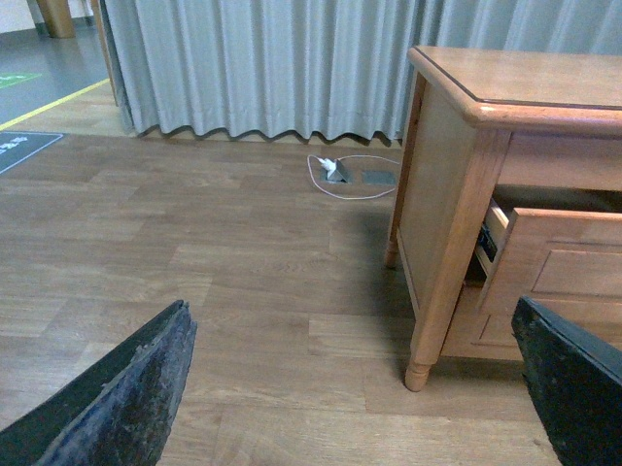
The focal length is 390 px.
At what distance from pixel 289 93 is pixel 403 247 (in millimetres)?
1109

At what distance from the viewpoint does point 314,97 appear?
1.688 meters

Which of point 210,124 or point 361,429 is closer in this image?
point 361,429

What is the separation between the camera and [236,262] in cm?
100.9

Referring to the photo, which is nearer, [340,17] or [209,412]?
[209,412]

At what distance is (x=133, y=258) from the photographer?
3.316ft

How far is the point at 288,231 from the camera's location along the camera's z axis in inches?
44.81

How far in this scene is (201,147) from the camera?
1.673m

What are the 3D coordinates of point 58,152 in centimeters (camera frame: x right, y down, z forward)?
(-103.7, -35.4, 158.2)

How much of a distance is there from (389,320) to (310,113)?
1156mm

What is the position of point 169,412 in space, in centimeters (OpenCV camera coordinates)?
(-3.2, 3.9, 8.7)

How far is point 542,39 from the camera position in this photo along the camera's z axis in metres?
1.524

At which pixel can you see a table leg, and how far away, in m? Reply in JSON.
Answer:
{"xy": [428, 321], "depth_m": 0.587}

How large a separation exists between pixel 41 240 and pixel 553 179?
1.200 meters

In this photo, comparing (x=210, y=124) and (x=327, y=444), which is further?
(x=210, y=124)

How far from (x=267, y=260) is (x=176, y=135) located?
3.453ft

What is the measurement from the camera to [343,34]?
154.2cm

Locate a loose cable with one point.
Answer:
(326, 163)

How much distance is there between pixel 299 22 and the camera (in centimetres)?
152.5
